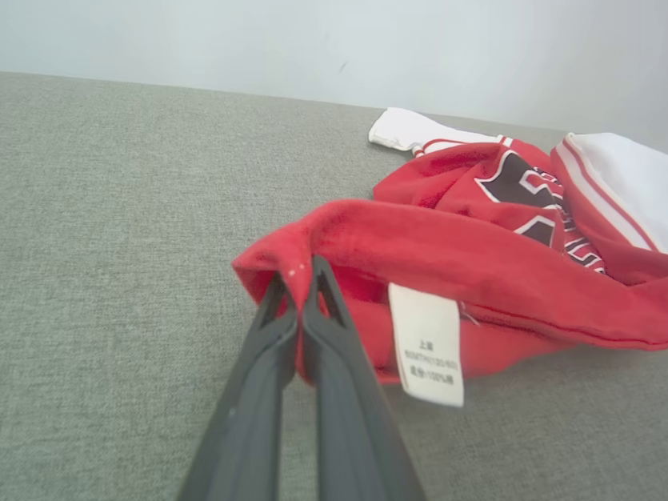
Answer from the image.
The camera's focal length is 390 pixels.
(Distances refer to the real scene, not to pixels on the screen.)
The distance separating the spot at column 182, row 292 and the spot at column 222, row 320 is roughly 2.3 centimeters.
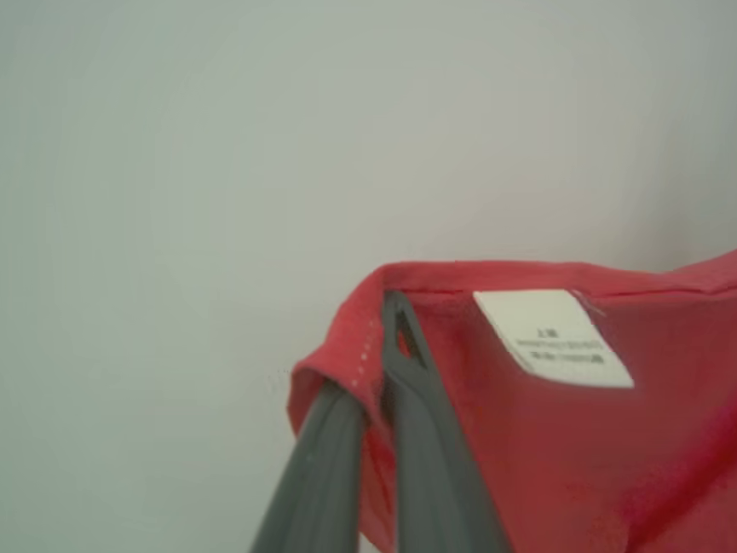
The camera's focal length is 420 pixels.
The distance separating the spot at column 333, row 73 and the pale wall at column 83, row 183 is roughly 20.1 centimeters.
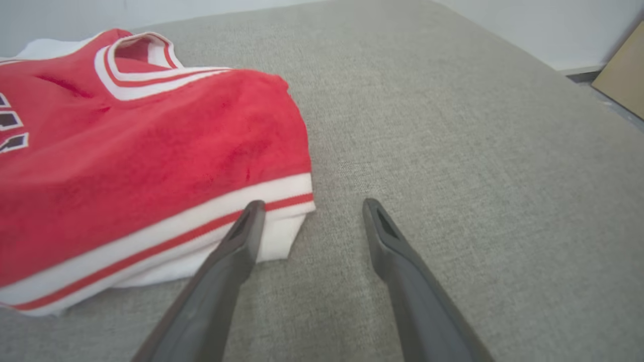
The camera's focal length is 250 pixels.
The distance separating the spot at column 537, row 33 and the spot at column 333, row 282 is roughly 84.5 centimeters.
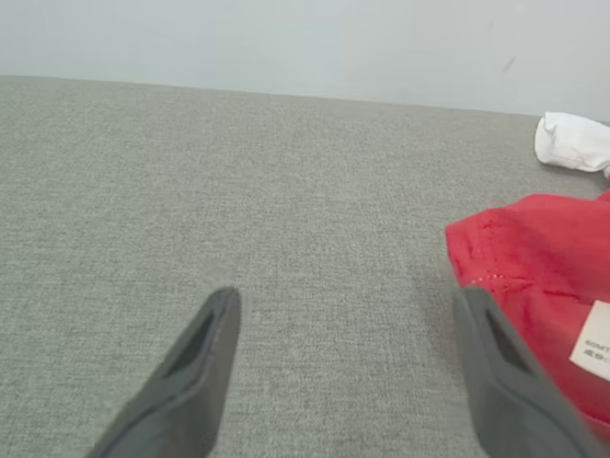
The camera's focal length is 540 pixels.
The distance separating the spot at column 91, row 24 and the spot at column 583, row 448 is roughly 60.7 centimeters.
